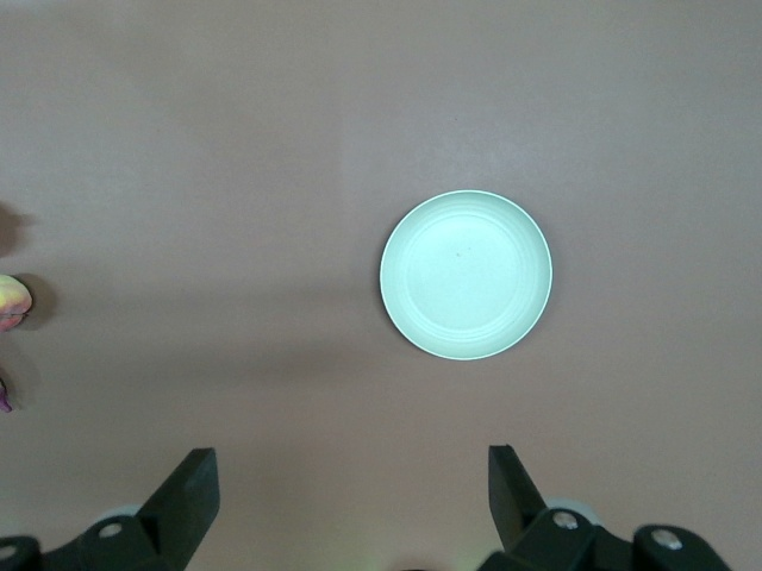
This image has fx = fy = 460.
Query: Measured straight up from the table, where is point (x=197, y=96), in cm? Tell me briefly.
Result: It's 0.0 cm up.
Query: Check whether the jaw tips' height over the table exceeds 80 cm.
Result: Nope
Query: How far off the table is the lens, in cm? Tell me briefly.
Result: The camera is at 61.8 cm.
